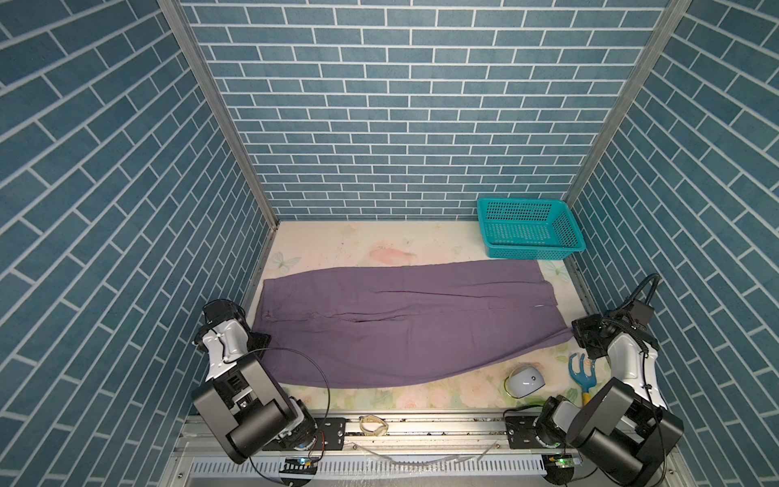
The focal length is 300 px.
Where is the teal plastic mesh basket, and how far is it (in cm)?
(509, 228), 121.7 cm
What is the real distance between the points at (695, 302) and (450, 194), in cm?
76.3
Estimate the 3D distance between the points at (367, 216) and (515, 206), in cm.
60.5
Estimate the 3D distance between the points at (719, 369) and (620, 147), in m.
0.642
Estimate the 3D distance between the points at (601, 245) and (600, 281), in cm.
12.6
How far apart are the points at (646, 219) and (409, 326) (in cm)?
73.4
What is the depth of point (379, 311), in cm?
97.5
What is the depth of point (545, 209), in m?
1.194
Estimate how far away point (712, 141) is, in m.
0.645
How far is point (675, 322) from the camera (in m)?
0.731
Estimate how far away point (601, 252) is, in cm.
99.3
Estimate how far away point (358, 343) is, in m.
0.904
